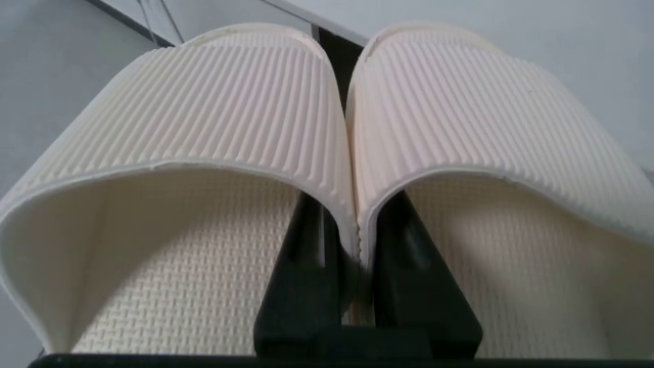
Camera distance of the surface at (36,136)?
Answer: roughly 129.7 cm
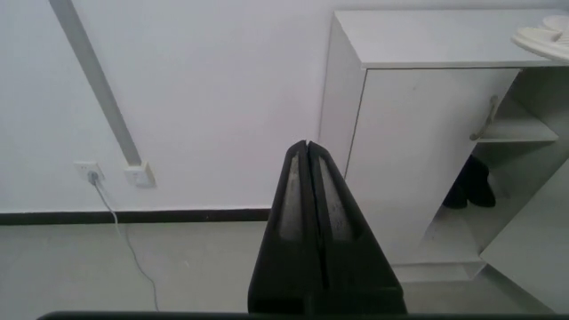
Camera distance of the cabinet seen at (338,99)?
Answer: roughly 59.8 cm
